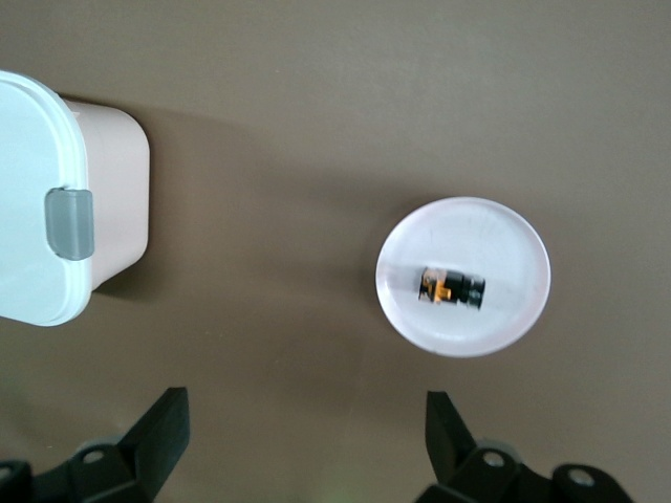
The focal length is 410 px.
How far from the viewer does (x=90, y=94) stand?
49.0 cm

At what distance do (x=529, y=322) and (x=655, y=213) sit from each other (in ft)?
0.540

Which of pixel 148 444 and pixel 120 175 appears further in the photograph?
pixel 120 175

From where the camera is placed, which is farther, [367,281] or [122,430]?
[122,430]

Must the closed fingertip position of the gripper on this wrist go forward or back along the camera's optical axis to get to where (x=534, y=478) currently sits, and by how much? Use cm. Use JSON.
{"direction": "back", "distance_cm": 5.9}

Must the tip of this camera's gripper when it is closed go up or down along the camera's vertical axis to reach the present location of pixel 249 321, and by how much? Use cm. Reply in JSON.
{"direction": "down", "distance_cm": 3.0}

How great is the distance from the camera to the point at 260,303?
52.7 cm

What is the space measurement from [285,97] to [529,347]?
1.308ft

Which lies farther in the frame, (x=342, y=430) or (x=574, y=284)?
(x=342, y=430)

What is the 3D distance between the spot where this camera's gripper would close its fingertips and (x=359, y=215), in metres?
0.322

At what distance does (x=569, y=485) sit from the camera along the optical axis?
9.4 cm

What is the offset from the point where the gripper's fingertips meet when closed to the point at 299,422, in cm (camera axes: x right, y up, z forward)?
(-4.4, -17.9, 40.4)

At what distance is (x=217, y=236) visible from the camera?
1.676ft

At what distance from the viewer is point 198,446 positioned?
0.621 metres

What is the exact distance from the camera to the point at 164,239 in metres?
0.528

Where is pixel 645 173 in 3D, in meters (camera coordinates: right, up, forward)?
(0.304, 0.079, 0.397)

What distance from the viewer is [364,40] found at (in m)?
0.413

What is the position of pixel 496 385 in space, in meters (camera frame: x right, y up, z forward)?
(0.193, -0.161, 0.493)

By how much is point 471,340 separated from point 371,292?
129 mm

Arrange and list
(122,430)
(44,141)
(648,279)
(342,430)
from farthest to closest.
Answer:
(122,430) → (342,430) → (648,279) → (44,141)

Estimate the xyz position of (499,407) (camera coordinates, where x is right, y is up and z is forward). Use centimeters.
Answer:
(20.0, -19.1, 50.0)

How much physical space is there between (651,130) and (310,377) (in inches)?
18.46

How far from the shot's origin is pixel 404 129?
1.412 ft

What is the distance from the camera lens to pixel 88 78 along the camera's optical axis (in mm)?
484

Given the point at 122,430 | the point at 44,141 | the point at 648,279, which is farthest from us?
the point at 122,430

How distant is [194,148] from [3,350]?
19.22 inches

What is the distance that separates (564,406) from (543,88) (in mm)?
363
